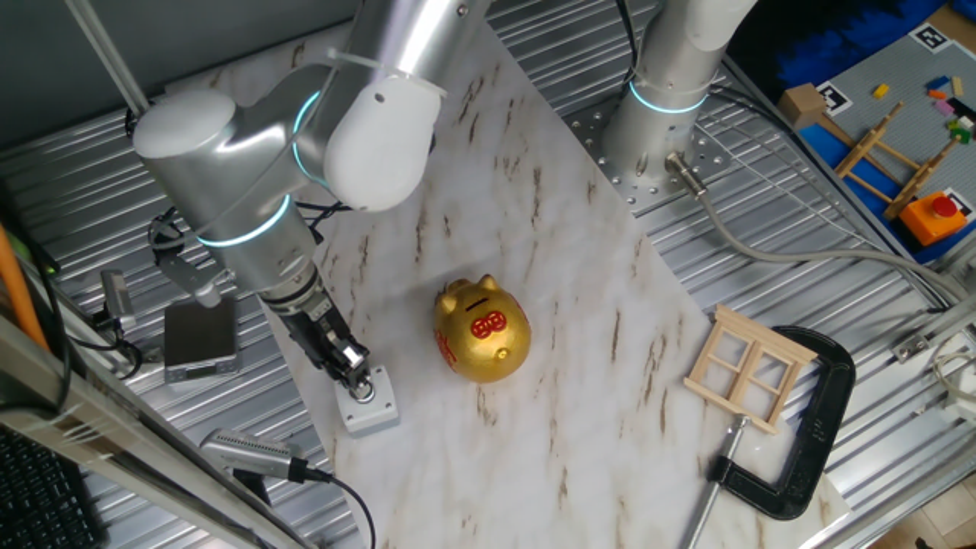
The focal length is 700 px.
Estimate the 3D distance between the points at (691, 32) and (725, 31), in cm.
4.9
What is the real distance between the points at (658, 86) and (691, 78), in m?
0.050
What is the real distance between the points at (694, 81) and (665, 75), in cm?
4.4
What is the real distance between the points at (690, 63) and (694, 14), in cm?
9.6
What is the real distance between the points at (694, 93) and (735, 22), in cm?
13.0
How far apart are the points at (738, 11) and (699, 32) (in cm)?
5.5
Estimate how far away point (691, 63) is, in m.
0.987
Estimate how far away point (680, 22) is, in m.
0.934
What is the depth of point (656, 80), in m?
1.034
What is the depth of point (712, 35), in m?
0.942
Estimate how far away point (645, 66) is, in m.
1.035
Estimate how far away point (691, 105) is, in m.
1.074
